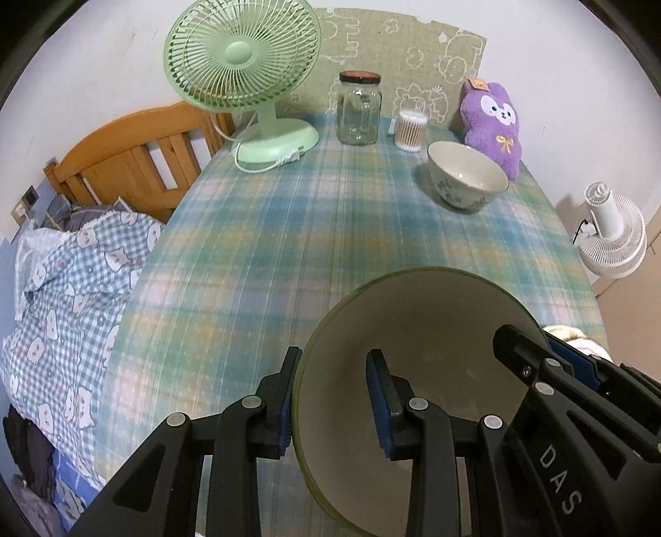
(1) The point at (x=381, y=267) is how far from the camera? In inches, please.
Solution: 10.8
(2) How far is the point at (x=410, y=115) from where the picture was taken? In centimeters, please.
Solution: 35.9
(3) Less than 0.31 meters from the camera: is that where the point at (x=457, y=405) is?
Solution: Yep
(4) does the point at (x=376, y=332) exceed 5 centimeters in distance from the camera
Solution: Yep
